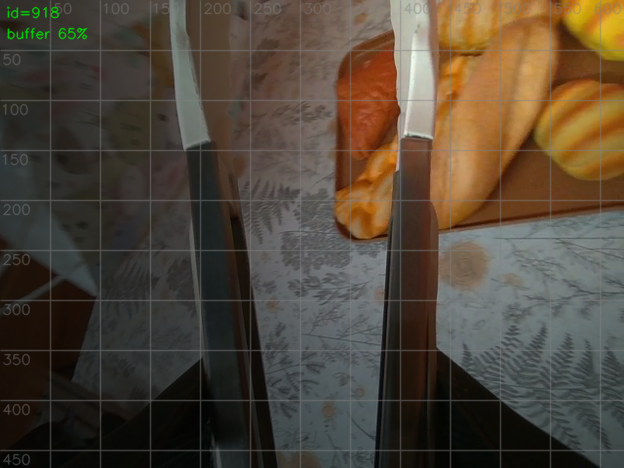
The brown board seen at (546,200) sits 318 millimeters from the gripper's fingertips.
